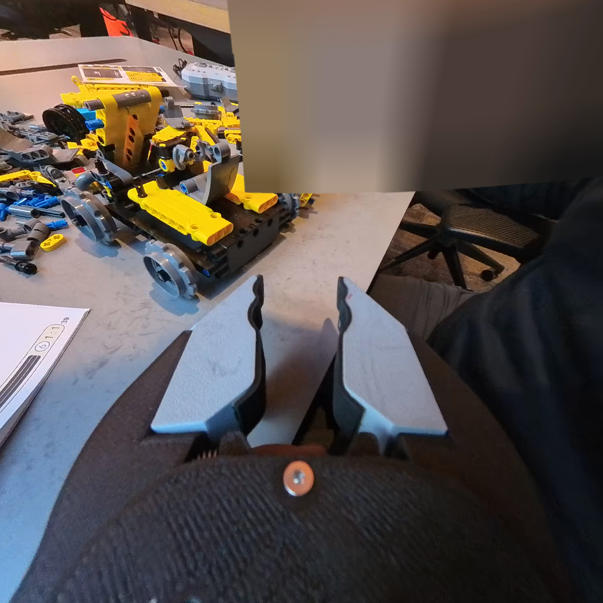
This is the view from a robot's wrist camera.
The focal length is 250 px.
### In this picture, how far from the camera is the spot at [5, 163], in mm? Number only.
210

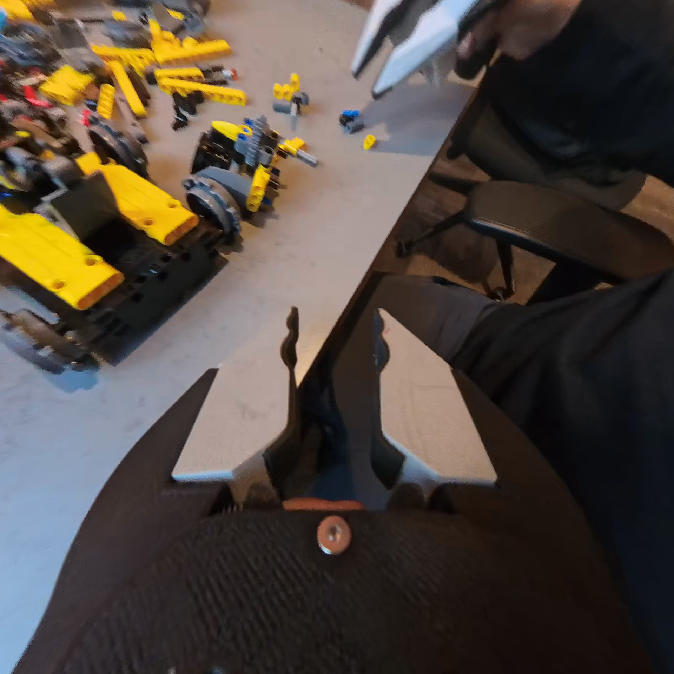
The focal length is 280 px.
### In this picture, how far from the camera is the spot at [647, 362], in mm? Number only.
145

